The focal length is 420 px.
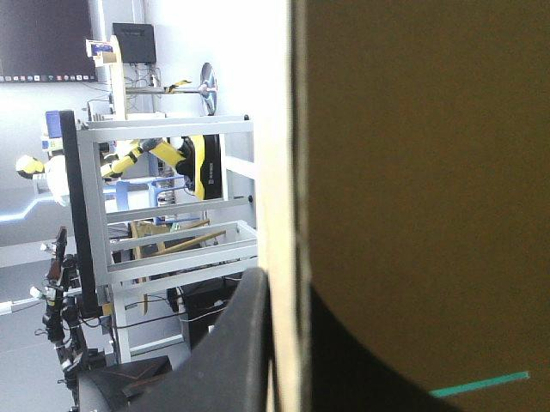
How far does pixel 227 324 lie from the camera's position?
3.38 inches

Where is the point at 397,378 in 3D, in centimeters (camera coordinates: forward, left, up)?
(6.5, -1.9, -3.0)

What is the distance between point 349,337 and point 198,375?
28 mm

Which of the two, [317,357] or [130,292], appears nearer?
[317,357]

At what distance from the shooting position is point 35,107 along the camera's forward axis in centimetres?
354.3

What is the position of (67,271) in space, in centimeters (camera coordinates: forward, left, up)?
(187.9, 89.6, -38.1)

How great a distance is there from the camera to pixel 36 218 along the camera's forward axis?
11.918 ft

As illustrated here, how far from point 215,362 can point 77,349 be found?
2201 mm

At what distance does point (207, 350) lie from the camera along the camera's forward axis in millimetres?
77

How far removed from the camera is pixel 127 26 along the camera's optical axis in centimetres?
378.3

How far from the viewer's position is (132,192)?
11.436ft

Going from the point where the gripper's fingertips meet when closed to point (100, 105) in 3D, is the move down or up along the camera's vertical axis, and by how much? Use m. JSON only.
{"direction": "up", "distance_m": 0.736}

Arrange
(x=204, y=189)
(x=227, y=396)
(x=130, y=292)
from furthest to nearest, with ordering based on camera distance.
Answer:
(x=204, y=189)
(x=130, y=292)
(x=227, y=396)

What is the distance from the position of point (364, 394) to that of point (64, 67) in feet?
13.35

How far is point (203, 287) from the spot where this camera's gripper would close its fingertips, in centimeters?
231.9

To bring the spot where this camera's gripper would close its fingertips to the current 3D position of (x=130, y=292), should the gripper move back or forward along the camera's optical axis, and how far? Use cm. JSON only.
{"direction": "forward", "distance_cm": 189.8}

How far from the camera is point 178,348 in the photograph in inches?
94.38

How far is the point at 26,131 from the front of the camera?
353.4 centimetres

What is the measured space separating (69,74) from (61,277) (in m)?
2.34

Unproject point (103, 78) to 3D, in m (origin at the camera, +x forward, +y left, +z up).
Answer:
(3.738, 1.469, 0.932)

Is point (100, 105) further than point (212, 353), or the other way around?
point (100, 105)

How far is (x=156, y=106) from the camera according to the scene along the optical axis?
12.459ft

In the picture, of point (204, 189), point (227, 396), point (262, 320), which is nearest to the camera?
point (227, 396)

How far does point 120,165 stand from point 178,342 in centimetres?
136.2

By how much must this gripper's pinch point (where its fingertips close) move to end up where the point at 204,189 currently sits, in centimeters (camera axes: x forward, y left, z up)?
(297.3, 48.9, 0.0)

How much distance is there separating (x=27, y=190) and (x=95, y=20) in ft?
5.11

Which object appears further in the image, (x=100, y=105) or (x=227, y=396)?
(x=100, y=105)
